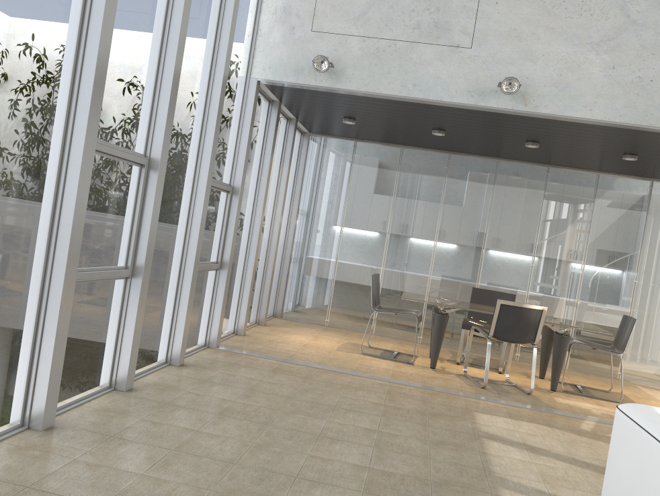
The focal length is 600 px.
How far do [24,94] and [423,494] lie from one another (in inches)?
112

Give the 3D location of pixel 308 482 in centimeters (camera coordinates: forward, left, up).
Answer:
(309, 11, -122)

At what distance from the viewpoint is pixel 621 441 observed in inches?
108

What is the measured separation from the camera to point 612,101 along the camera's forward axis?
5367mm

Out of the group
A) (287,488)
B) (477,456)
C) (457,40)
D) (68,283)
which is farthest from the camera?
(457,40)

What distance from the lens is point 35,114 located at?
115 inches

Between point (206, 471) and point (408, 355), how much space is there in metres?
4.50

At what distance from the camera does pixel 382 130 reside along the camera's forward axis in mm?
7473

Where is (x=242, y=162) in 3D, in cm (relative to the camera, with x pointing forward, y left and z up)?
(589, 87, 84)

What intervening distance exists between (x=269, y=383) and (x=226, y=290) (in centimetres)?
137

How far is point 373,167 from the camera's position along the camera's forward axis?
8.45m

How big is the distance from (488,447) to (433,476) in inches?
33.6

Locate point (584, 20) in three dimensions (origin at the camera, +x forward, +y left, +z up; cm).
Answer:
(541, -231, 206)

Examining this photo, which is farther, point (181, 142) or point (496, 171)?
point (496, 171)

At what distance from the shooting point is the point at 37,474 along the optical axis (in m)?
2.71

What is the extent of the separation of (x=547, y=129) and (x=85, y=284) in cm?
464

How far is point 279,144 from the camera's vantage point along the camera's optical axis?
7.50 meters

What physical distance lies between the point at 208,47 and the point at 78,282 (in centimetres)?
232

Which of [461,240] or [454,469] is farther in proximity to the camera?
[461,240]

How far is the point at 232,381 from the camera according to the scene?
4823mm

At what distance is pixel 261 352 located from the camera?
20.0 ft

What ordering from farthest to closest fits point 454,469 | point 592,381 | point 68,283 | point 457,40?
point 592,381
point 457,40
point 454,469
point 68,283

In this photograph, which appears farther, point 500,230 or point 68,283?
point 500,230
